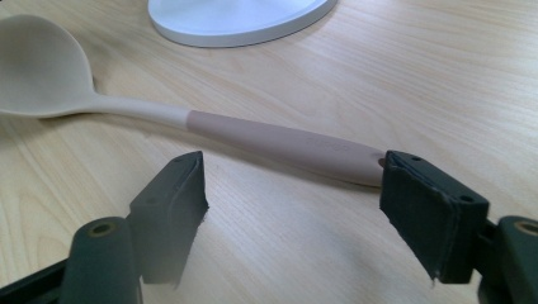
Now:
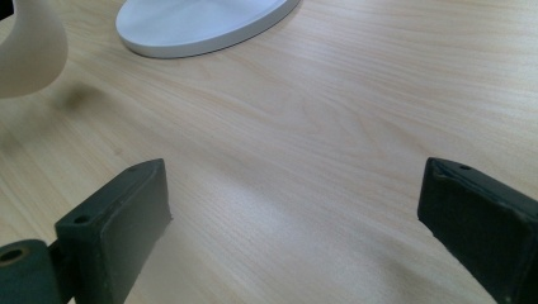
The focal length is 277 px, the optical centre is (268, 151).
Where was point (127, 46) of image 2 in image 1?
[158, 30]
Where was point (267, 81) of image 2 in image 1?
[300, 81]
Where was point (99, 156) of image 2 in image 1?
[127, 137]
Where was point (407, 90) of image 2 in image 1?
[442, 105]
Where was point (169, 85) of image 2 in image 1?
[200, 74]
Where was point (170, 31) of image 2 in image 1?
[204, 20]
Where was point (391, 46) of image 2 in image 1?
[426, 60]
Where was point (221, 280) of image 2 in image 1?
[251, 273]
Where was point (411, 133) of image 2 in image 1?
[445, 148]
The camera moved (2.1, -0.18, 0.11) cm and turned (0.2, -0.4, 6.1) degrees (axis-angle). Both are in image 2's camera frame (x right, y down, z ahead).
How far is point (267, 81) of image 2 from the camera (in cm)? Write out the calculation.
Match in image 1: (300, 81)
Lens distortion: small
Without the rotation = (300, 81) rotated by (-0.2, 0.4, -6.1) degrees = (294, 79)
Disparity in x = 294 - 267 = 27 px
Pixels from centre = 294 - 268 = 26 px
Depth = (focal length * move right - pixels from centre * move ahead) / disparity = (277 * 2.1 - 26 * 0.11) / 27 = (581.7 - 2.86) / 27 = 578.84 / 27 = 21.4 cm
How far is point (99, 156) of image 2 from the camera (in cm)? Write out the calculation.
Match in image 1: (127, 137)
Lens distortion: small
Without the rotation = (127, 137) rotated by (-0.2, 0.4, -6.1) degrees = (129, 153)
Disparity in x = 129 - 99 = 30 px
Pixels from centre = 129 - 268 = -139 px
Depth = (focal length * move right - pixels from centre * move ahead) / disparity = (277 * 2.1 - (-139) * 0.11) / 30 = (581.7 - (-15.29)) / 30 = 596.99 / 30 = 19.9 cm
